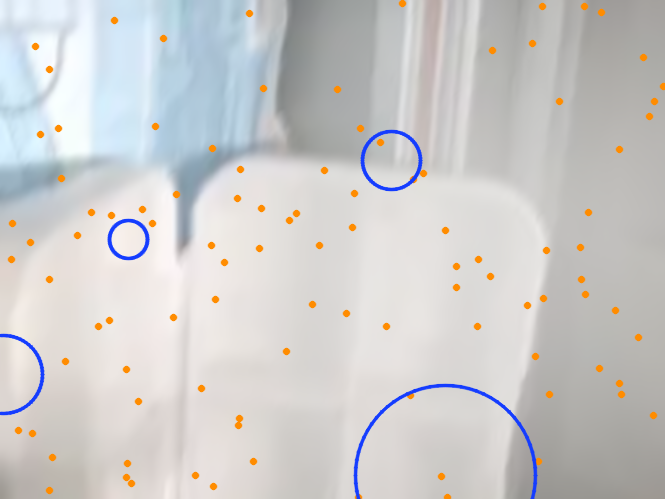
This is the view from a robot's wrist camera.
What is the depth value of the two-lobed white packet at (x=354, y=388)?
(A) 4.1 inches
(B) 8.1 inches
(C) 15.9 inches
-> B
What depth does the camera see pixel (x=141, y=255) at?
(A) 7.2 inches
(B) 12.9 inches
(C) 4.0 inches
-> A
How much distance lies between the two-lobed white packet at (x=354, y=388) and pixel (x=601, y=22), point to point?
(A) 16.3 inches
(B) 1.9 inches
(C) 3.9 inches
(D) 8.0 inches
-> C
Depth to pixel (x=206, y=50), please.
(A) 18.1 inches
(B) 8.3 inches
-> B
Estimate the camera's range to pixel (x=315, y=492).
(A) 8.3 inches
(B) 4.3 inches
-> A
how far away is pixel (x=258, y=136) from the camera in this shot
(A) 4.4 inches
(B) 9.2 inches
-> B
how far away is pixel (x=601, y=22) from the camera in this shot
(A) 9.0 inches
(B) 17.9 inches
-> A
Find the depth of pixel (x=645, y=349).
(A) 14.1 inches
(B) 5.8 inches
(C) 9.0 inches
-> C
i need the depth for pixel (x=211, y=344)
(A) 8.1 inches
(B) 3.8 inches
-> A
